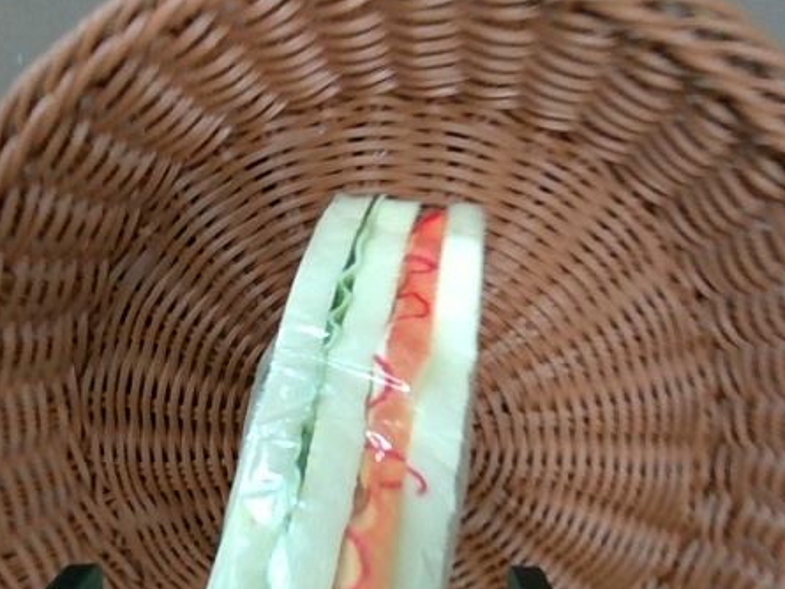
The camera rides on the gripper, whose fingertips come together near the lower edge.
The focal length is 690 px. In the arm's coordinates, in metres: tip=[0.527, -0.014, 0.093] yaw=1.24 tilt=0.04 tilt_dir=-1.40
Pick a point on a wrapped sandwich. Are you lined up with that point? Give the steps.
Wrapped sandwich: pixel (348, 508)
Going straight down, the gripper lands at: (310, 577)
Offset right in the image ≈ 0.011 m
Offset up in the image ≈ 0.022 m
Image right, in the arm's axes = (cos(yaw), sin(yaw)) = (cos(1.24), sin(1.24)) = (0.325, 0.946)
Image up, in the arm's axes = (-sin(yaw), cos(yaw)) = (-0.946, 0.325)
Move = offset right × image right + offset up × image up = 0.011 × (0.325, 0.946) + 0.022 × (-0.946, 0.325) = (-0.017, 0.018) m
New position = tip + move = (0.527, -0.014) + (-0.017, 0.018) = (0.510, 0.004) m
Length of the move = √((-0.017)² + 0.018²) = 0.025 m
Lined up (within 0.02 m)? 0.025 ≥ 0.02, so no
